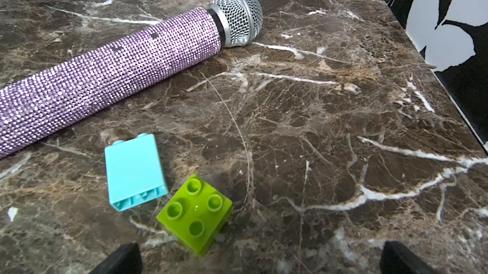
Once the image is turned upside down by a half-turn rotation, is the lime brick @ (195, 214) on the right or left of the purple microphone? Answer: Left
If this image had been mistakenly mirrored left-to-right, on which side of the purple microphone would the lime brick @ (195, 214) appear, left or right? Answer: Left
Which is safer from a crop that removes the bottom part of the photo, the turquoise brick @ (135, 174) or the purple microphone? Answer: The purple microphone
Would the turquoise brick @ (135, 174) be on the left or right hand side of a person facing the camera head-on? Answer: Right
